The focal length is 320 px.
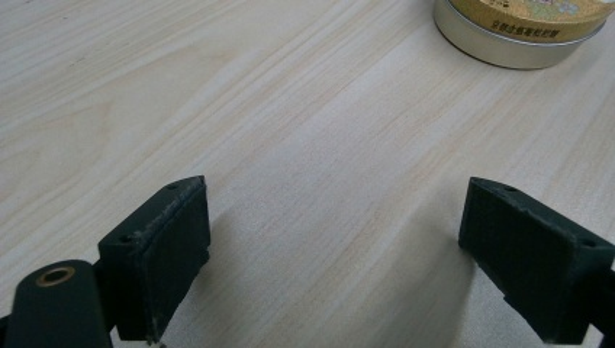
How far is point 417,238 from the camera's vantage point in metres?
0.10

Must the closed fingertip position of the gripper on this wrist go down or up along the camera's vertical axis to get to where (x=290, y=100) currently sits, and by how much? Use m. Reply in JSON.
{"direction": "up", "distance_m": 0.038}

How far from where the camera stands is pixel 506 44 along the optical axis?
0.422ft

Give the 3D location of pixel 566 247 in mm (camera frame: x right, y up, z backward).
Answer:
(50, -14, -61)

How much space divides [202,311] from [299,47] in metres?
0.12

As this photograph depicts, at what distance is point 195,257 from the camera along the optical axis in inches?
3.19

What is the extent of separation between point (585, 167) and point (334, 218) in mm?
97

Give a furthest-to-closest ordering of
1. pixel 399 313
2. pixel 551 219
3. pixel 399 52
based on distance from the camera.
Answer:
pixel 399 52, pixel 399 313, pixel 551 219

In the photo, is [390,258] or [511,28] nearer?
[390,258]

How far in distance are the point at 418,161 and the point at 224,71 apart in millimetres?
91

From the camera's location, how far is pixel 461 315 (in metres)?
0.09

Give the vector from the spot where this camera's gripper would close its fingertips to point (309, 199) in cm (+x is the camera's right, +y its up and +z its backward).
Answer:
(-0.9, -0.1, 0.2)

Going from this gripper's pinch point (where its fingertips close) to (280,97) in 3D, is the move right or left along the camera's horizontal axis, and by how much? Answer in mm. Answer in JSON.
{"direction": "left", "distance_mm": 21}

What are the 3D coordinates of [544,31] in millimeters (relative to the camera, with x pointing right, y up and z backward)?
(92, 56, -122)

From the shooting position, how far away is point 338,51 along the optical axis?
14.5cm

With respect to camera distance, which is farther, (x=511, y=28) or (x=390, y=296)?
(x=511, y=28)

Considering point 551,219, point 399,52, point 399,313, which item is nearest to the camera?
point 551,219

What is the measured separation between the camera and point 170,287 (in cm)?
6.8

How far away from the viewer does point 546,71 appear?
139 millimetres

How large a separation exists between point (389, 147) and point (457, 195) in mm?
30

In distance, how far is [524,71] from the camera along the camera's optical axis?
0.457ft

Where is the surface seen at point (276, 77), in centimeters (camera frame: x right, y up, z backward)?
(-1.4, 4.2, -13.8)

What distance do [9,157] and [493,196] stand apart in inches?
6.55

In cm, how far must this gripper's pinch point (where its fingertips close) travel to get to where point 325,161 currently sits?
1.3

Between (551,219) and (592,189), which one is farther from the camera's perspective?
(592,189)

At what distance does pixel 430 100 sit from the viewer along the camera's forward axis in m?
0.13

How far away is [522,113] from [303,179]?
9.5 centimetres
